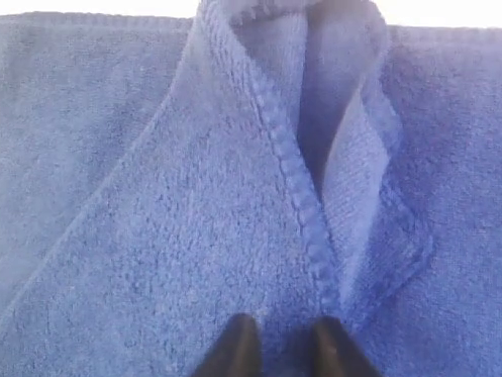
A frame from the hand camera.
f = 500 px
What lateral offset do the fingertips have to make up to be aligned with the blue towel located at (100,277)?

Maybe 6.1 centimetres left.

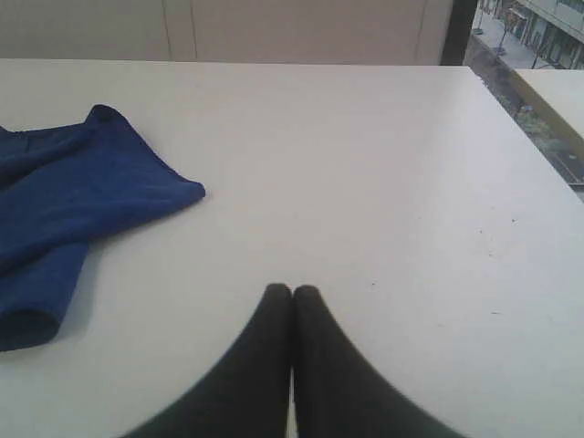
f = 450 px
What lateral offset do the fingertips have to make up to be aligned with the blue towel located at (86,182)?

Maybe 18.0 centimetres left.

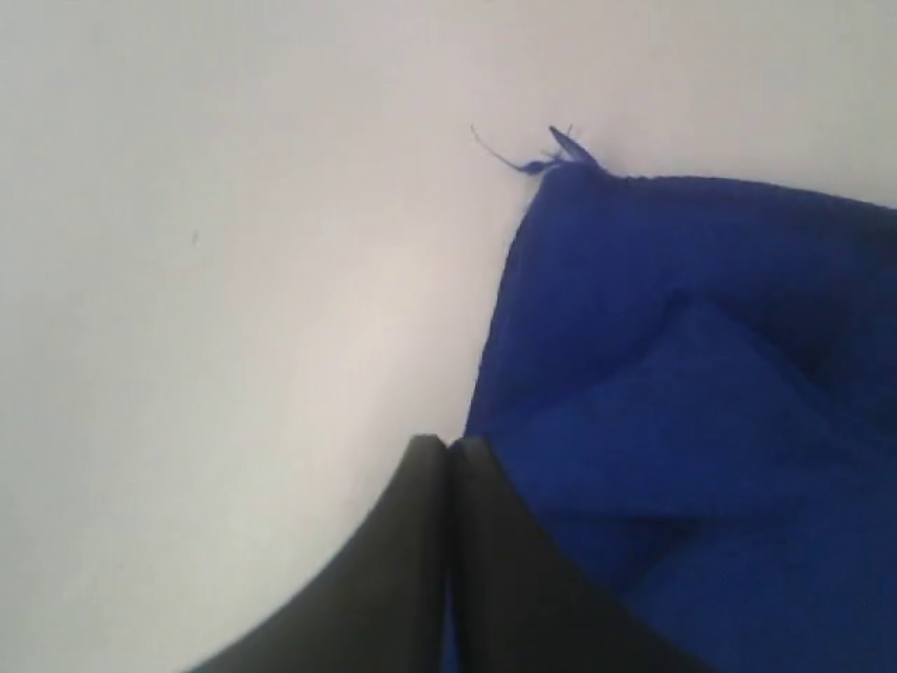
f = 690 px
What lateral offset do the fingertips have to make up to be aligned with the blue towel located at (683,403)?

Maybe 7.4 centimetres right.

